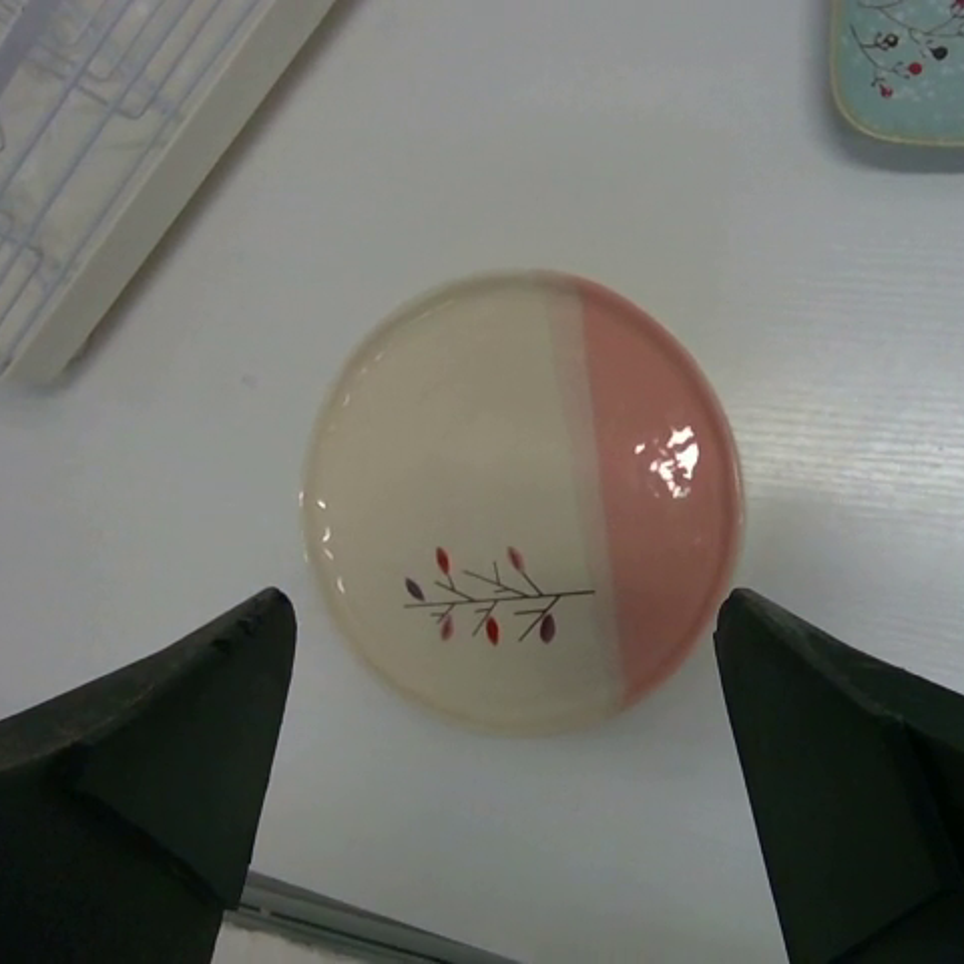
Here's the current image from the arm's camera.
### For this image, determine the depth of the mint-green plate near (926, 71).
30.8 centimetres

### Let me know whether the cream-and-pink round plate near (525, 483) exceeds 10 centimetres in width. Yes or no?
yes

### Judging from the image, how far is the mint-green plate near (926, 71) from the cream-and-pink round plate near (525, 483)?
23.1 centimetres

